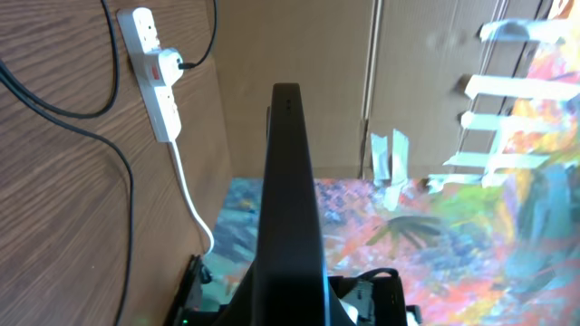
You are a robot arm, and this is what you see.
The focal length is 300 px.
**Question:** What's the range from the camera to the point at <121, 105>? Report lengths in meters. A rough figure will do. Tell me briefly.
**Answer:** In this image, the depth of the point at <121, 105> is roughly 0.41 m.

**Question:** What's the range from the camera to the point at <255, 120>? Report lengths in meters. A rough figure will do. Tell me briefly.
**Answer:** In this image, the depth of the point at <255, 120> is roughly 0.91 m.

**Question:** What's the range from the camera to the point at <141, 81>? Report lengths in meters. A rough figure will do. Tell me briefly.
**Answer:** In this image, the depth of the point at <141, 81> is roughly 0.44 m.

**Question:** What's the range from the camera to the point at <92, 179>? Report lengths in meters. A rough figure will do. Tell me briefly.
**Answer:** In this image, the depth of the point at <92, 179> is roughly 0.35 m.

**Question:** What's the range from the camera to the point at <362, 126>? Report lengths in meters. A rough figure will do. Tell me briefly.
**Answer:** In this image, the depth of the point at <362, 126> is roughly 0.91 m.

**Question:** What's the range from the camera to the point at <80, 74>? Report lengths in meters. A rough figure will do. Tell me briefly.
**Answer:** In this image, the depth of the point at <80, 74> is roughly 0.33 m.

